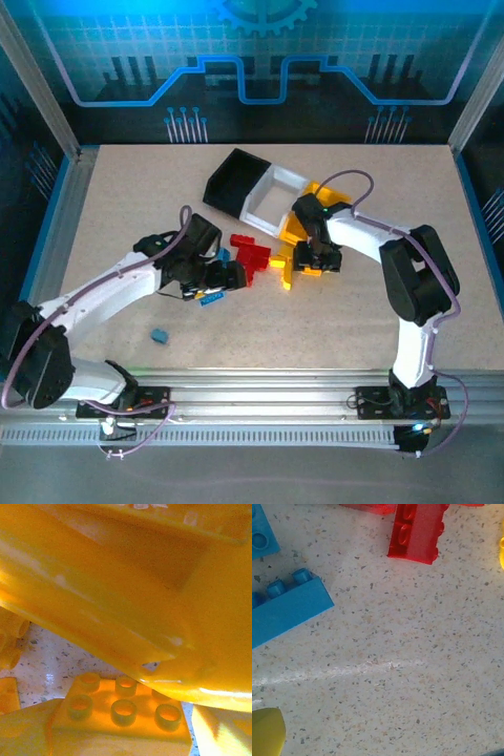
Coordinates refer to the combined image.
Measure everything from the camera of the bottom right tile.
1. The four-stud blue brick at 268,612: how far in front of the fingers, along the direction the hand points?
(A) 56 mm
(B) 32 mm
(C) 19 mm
(A)
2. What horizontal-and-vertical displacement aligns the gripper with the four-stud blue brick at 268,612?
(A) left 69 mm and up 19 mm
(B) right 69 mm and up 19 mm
(A)
